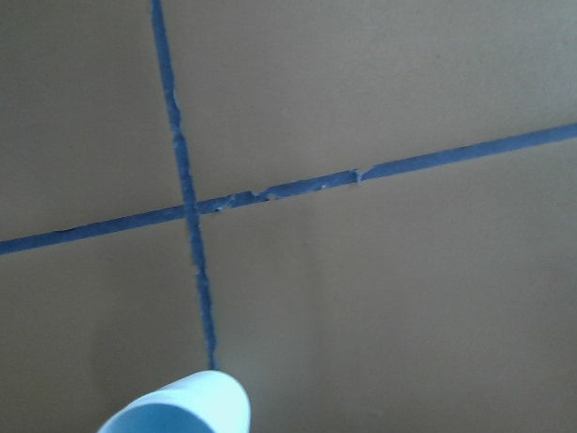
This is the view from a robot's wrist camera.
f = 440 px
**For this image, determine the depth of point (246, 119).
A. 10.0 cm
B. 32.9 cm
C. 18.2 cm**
B

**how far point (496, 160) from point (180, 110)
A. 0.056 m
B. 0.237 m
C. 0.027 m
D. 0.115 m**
B

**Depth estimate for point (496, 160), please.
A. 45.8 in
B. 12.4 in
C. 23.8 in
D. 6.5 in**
B

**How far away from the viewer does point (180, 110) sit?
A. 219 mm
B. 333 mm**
B

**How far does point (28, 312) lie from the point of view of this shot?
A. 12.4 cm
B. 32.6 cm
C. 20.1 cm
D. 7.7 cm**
B

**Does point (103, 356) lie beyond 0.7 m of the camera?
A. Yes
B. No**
B

